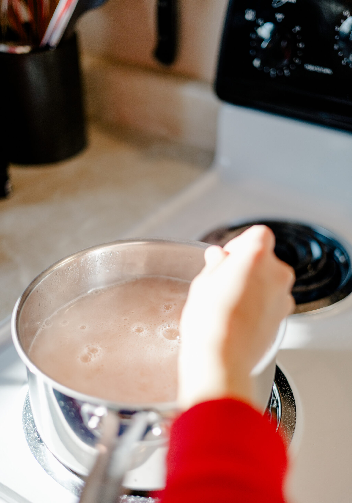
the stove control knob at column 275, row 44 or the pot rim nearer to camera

the pot rim

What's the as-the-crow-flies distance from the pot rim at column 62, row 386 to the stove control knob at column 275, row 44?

49.8 cm

